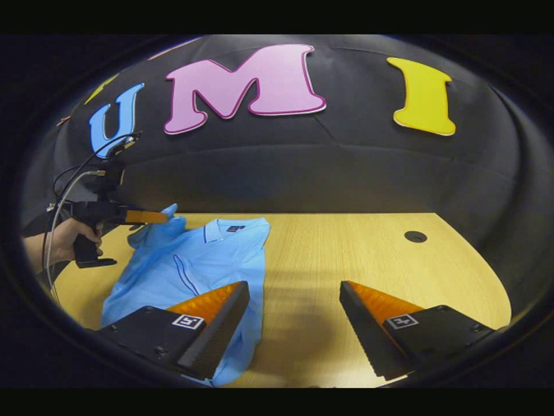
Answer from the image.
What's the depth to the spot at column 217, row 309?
8.9 cm
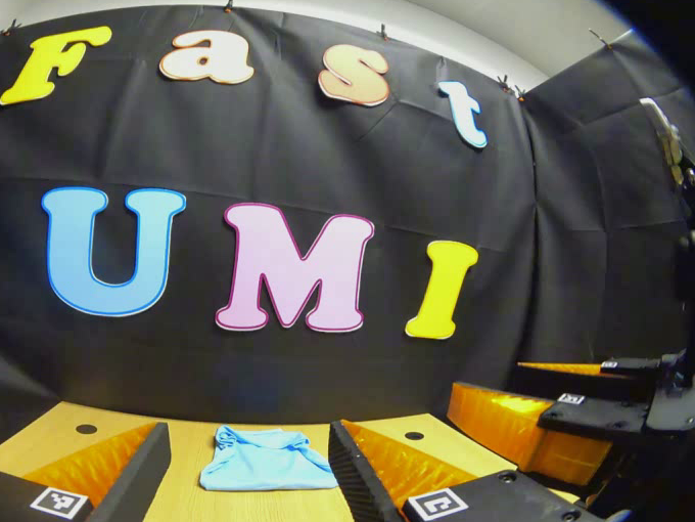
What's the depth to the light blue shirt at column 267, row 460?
55.9 cm
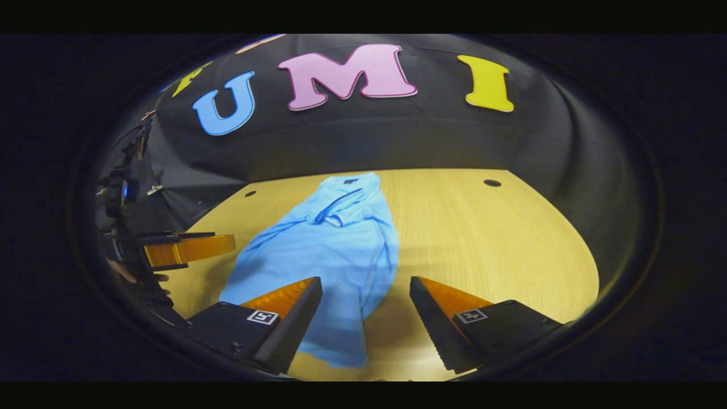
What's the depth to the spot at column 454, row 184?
46.0 cm
